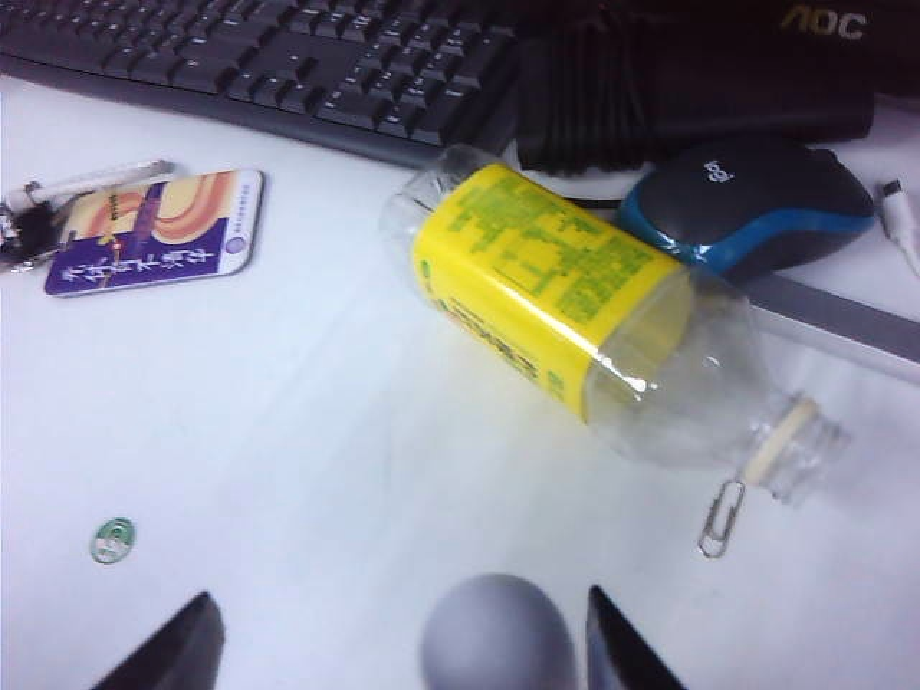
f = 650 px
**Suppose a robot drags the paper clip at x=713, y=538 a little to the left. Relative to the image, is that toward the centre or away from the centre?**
Toward the centre

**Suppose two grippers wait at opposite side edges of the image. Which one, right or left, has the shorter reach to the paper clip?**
Right

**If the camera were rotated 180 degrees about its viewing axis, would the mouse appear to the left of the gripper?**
Yes

